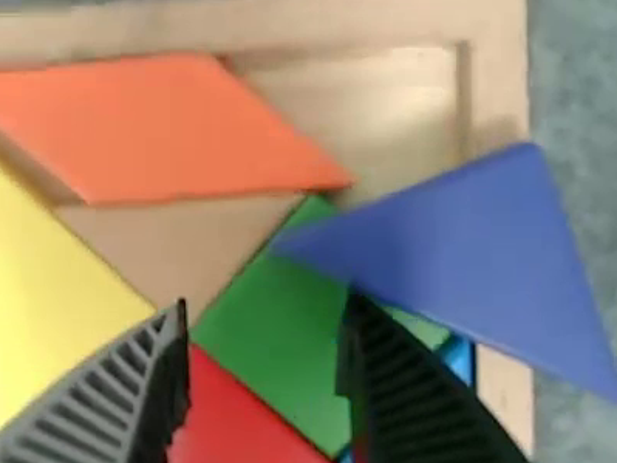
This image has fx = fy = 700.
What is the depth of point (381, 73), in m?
0.127
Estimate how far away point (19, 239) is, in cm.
12.8
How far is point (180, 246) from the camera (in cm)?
12.7
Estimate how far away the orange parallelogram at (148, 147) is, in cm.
12.4
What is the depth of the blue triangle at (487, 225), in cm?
11.9
